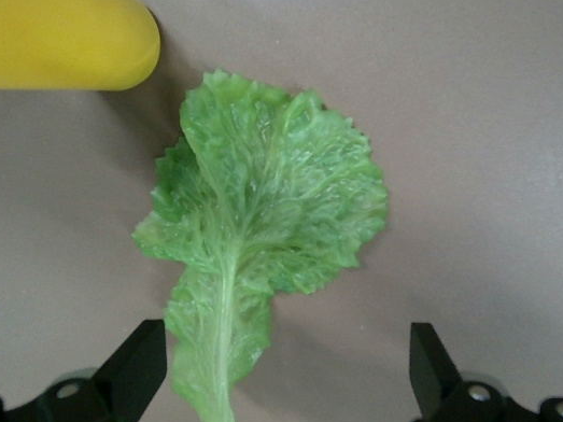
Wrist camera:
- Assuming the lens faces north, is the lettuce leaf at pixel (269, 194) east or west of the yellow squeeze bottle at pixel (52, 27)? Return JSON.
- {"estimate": "east"}
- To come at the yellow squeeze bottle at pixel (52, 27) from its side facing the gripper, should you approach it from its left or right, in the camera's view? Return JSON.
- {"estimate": "right"}
